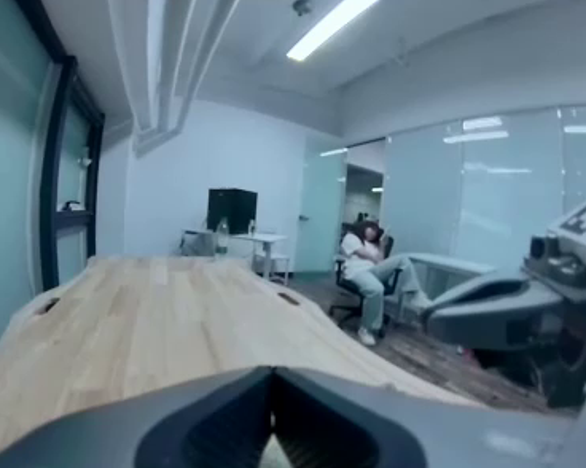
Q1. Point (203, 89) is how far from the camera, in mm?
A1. 3109

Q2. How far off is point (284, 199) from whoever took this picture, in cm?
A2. 389.9

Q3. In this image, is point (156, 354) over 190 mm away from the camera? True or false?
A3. True

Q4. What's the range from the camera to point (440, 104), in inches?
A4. 111.6

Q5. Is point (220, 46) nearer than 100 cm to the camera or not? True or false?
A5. False

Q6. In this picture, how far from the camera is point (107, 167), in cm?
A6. 173.7

